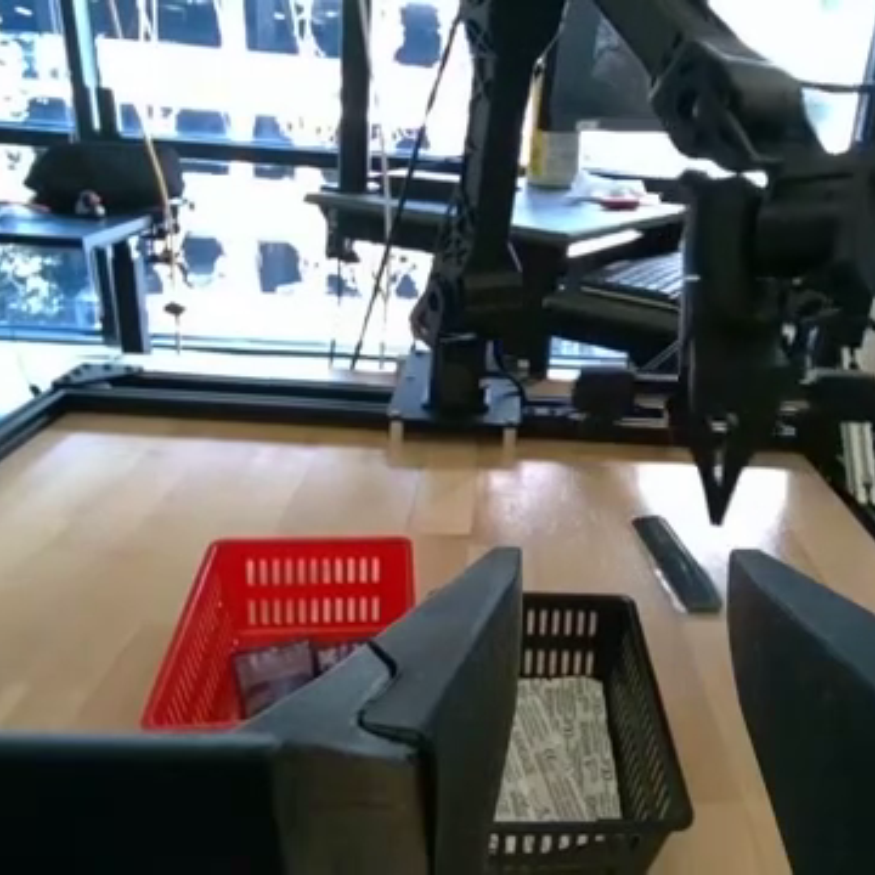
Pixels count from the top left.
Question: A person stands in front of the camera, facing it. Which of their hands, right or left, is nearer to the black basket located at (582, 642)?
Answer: left

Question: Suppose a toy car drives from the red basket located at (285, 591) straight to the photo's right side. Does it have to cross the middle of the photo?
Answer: yes

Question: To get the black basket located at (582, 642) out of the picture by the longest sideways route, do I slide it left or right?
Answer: left

